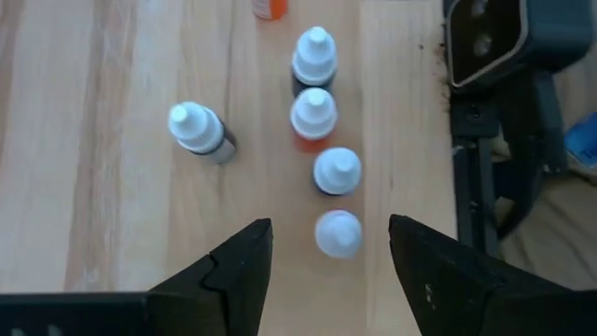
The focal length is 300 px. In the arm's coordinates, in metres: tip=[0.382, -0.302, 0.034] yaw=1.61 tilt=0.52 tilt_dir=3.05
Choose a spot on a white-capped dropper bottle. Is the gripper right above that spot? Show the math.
White-capped dropper bottle: pixel (339, 231)
Going straight down, the gripper lands at: (328, 223)
Error right in the image ~ 0.002 m
Error up in the image ~ -0.003 m
Image right, in the arm's axes = (cos(yaw), sin(yaw)) = (cos(1.61), sin(1.61)) = (-0.039, 0.999)
Image up, in the arm's axes = (-sin(yaw), cos(yaw)) = (-0.999, -0.039)
Move = error right * image right + error up * image up = 0.002 * (-0.039, 0.999) + (-0.003) * (-0.999, -0.039) = (0.003, 0.002) m
New position = tip + move = (0.382, -0.302) + (0.003, 0.002) = (0.385, -0.300) m
Length of the move = sqrt(0.003**2 + 0.002**2) = 0.004 m
Lined up (within 0.02 m)? 0.004 < 0.02, so yes
